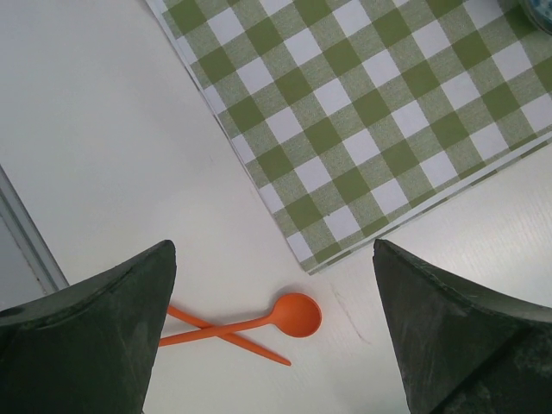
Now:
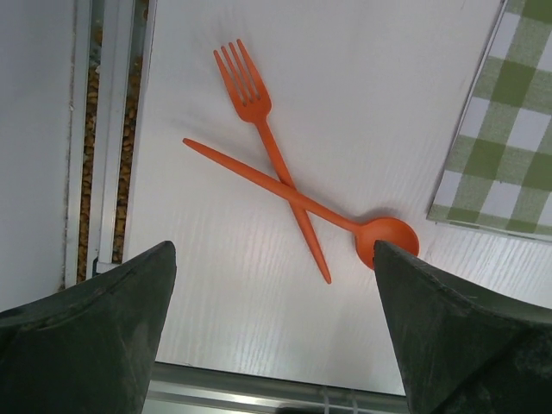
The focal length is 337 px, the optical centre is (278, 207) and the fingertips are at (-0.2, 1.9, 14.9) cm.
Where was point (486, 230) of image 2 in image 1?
[357, 248]
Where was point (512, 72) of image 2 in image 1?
[268, 158]
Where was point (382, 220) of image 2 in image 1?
[279, 301]
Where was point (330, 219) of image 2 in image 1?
[251, 326]
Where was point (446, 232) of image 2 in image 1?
[332, 272]
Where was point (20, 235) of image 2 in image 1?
out of view
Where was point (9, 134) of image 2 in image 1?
out of view
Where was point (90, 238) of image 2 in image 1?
out of view
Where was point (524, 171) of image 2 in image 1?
[338, 195]
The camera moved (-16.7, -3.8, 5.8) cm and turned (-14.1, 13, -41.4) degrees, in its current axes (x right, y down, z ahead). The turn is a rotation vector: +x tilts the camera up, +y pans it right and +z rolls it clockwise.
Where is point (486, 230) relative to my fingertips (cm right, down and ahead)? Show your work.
Same point in image 1: (357, 248)
Lens distortion: small
With the camera's turn undone = (357, 248) rotated by (14.1, -13, 41.4) degrees = (268, 186)
Shift in x = 268 − 486 = -218 px
Pixels from centre = 268 − 278 = -10 px
Depth = (focal length × move right − pixels from centre × move ahead) ÷ shift = (337 × (-16.7) − (-10) × 5.8) ÷ (-218) = (-5627.9 − (-58)) ÷ (-218) = -5569.9 ÷ (-218) = 25.5 cm
Right of the camera ≈ 15.9 cm
Down from the camera ≈ 1.8 cm
Offset = (right, down, depth) − fingertips = (15.9, 1.8, 25.5) − (-0.2, 1.9, 14.9) = (16.1, -0.1, 10.6) cm
Between the fingers? no
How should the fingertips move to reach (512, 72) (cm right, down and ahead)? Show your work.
Same point in image 1: (268, 158)
Lens distortion: small
With the camera's turn undone = (268, 158) rotated by (14.1, -13, 41.4) degrees = (262, 52)
Shift in x = 262 − 512 = -250 px
Pixels from centre = 262 − 278 = -16 px
Depth = (focal length × move right − pixels from centre × move ahead) ÷ shift = (337 × (-16.7) − (-16) × 5.8) ÷ (-250) = (-5627.9 − (-92.8)) ÷ (-250) = -5535.1 ÷ (-250) = 22.1 cm
Right of the camera ≈ 15.6 cm
Down from the camera ≈ -9.0 cm
Offset = (right, down, depth) − fingertips = (15.6, -9.0, 22.1) − (-0.2, 1.9, 14.9) = (15.8, -10.9, 7.2) cm
Between the fingers? no
